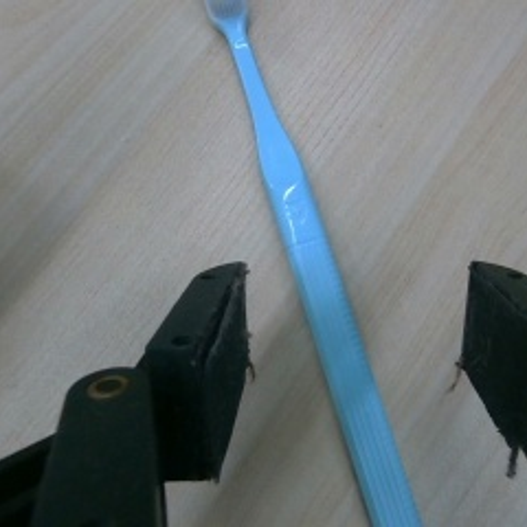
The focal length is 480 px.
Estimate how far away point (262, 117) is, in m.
0.14
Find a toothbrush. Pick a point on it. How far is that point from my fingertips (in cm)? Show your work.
Where the fingertips would meet: at (361, 295), depth ~ 11.4 cm
Toothbrush: at (376, 466), depth ~ 12.5 cm
Forward = object depth - fingertip depth = 12.5 - 11.4 = 1.1 cm
Right of the fingertips ~ 0.5 cm
Down from the fingertips ~ 4.6 cm
Straight-line distance = sqrt(forward**2 + right**2 + down**2) = sqrt(1.1**2 + 0.5**2 + 4.6**2) = 4.8 cm
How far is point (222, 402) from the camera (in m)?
0.08
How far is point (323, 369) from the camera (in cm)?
13.4
